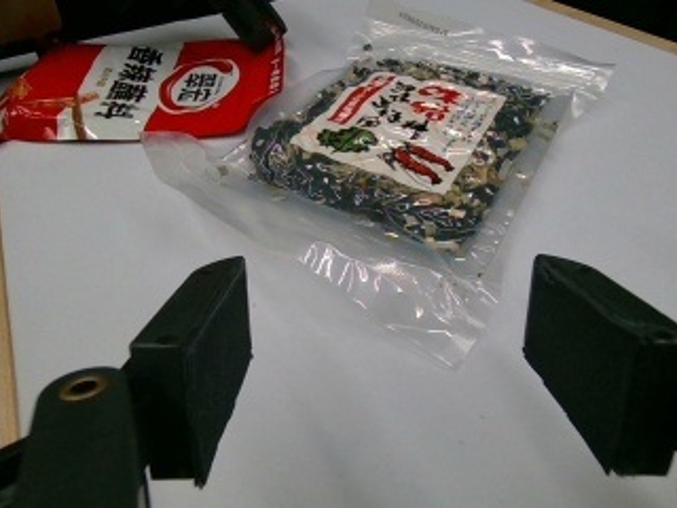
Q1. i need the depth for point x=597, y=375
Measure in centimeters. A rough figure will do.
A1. about 8 cm

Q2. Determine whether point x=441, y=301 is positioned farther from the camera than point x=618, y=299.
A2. yes

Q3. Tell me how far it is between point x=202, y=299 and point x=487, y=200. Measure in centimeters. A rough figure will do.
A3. about 19 cm

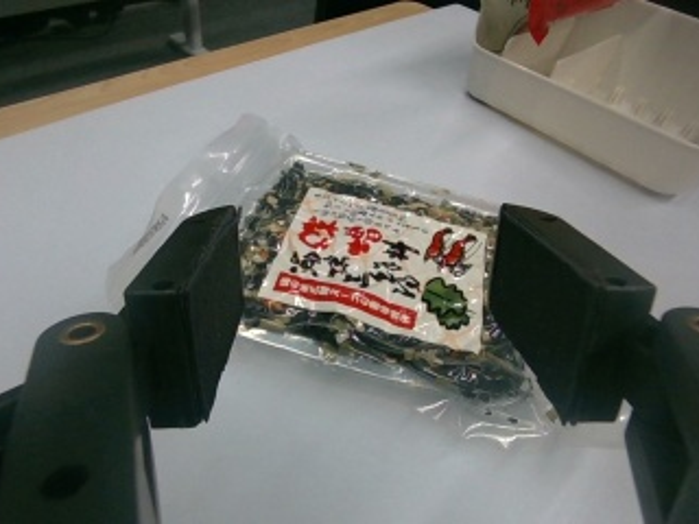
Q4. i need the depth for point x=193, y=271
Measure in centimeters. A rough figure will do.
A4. about 8 cm

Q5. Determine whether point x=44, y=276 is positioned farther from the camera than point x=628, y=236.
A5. no

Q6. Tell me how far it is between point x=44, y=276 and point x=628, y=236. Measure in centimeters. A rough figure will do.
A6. about 38 cm

